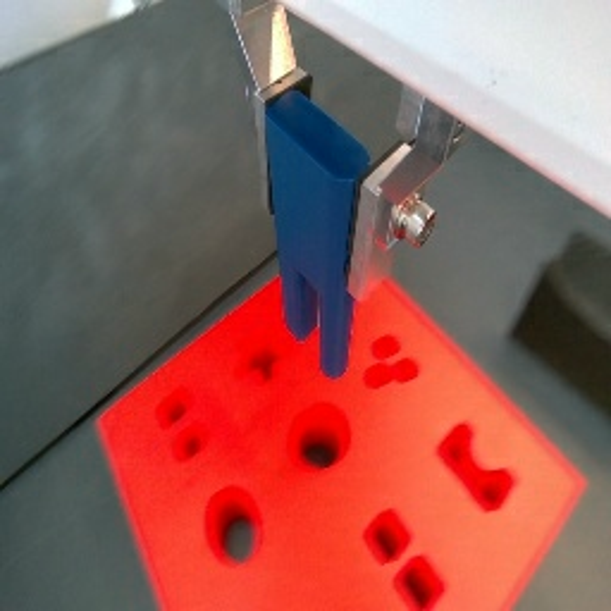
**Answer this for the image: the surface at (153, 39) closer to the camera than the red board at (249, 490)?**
no

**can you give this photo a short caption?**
a gripper holds a blue two-pronged peg above a red board full of holes.

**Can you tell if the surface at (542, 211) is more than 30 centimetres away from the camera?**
yes

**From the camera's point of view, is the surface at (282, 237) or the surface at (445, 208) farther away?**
the surface at (445, 208)

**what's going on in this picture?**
metal gripper fingers are holding a blue piece with two prongs over a red board with holes of different shapes, on a dark grey surface.

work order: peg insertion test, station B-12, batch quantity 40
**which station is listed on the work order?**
station B-12

